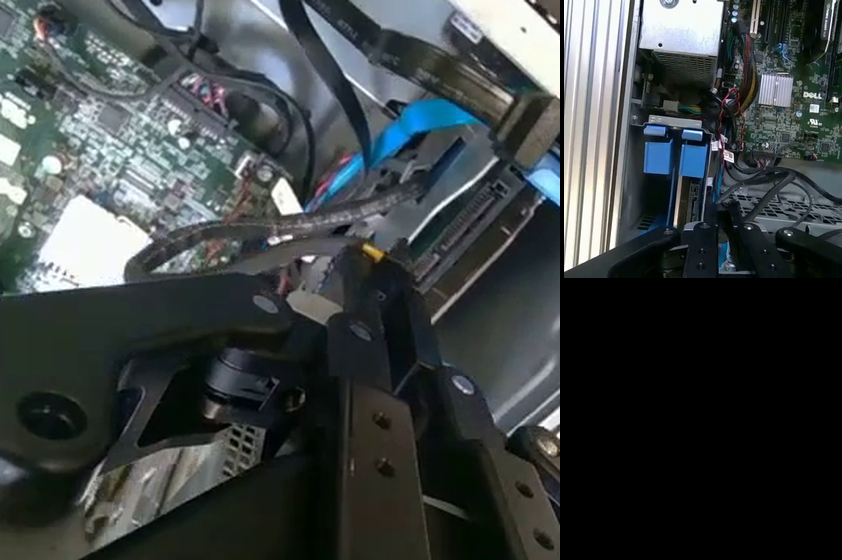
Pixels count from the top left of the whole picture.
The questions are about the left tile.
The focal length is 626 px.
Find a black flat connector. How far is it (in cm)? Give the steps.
Pixel: (529, 120)
Endpoints: (512, 113), (552, 146)
Apparent span = sqrt((552 - 512)^2 + (146 - 113)^2) = 52 px
Physical span ≈ 1.0 cm
Depth = focal length * physical span / apparent span = 626 * 1.0 / 52 = 12.0 cm
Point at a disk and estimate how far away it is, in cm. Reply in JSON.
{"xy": [474, 220], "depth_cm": 18.3}
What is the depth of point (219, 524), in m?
0.073
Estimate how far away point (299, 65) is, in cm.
29.2
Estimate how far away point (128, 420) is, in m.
0.092
